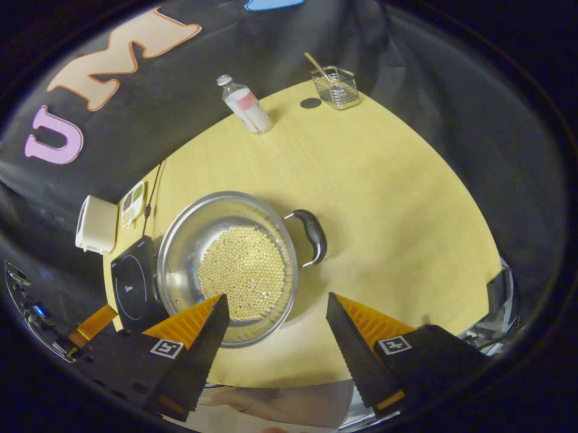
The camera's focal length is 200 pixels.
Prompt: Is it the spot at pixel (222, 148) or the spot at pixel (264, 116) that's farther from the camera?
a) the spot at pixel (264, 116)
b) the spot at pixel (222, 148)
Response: b

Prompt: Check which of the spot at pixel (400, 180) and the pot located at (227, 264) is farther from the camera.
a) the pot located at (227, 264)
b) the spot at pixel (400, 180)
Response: a

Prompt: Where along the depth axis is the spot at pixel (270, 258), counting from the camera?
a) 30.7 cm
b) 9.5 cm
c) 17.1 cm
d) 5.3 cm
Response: a

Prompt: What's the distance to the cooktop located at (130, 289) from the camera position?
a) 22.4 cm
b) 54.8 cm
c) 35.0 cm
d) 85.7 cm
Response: c

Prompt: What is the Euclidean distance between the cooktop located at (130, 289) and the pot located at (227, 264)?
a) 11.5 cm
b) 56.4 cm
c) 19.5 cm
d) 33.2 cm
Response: d

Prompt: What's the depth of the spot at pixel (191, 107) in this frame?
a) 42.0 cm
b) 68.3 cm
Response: a

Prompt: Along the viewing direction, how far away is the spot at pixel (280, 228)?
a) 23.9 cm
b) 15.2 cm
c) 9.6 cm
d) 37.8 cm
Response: a

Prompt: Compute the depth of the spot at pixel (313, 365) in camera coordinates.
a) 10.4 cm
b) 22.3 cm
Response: b

